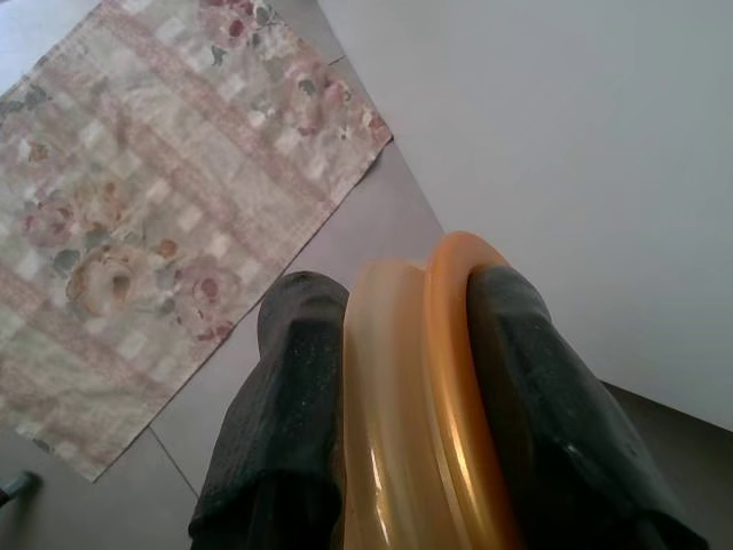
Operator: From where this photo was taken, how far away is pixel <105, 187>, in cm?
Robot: 59.4
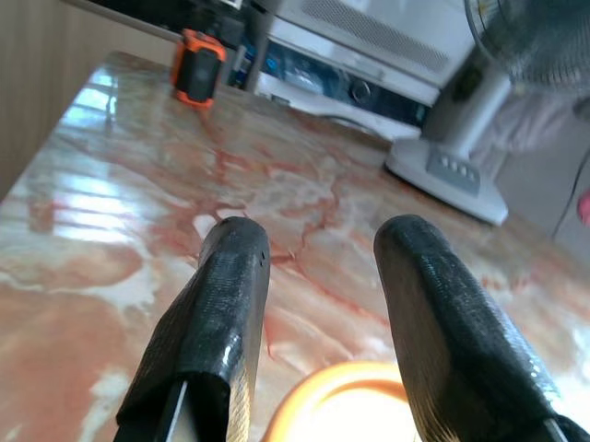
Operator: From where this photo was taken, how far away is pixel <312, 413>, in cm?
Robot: 15.2
